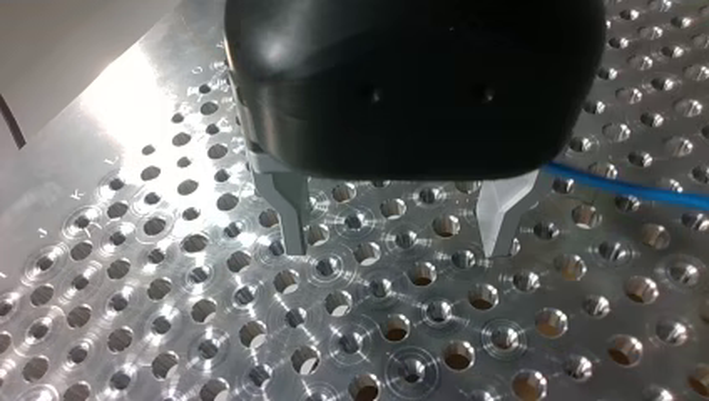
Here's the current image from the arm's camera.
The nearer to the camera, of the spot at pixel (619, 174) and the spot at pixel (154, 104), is the spot at pixel (619, 174).
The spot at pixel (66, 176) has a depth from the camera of 22 cm.
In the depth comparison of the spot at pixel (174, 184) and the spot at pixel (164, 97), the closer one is the spot at pixel (174, 184).
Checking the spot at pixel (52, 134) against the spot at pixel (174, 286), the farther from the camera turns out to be the spot at pixel (52, 134).
